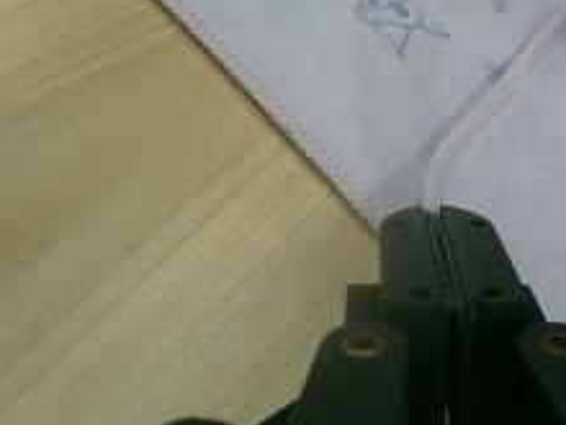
Q: Check which of the spot at [3, 330] and the spot at [446, 171] is farther from the camera.
[A] the spot at [446, 171]
[B] the spot at [3, 330]
A: [A]
Q: Determine whether the spot at [50, 312] is positioned farther from the camera than the hem at [487, 112].
[A] No
[B] Yes
A: [A]
Q: From the camera, how far is the spot at [145, 50]?
[A] 3.2 cm
[B] 6.8 cm
[C] 14.6 cm
A: [C]
Q: How far from the camera would you say the spot at [510, 217] is?
[A] 6.7 cm
[B] 12.9 cm
[C] 3.5 cm
A: [B]
Q: i need the depth for the spot at [531, 356]
[A] 6.3 cm
[B] 9.9 cm
A: [A]
Q: the camera and the spot at [73, 390] more than 20 cm apart?
[A] No
[B] Yes
A: [A]
Q: what is distance between the hem at [487, 112] and the spot at [145, 50]
[A] 26.8 cm
[B] 18.7 cm
[C] 9.1 cm
[D] 13.0 cm
A: [C]
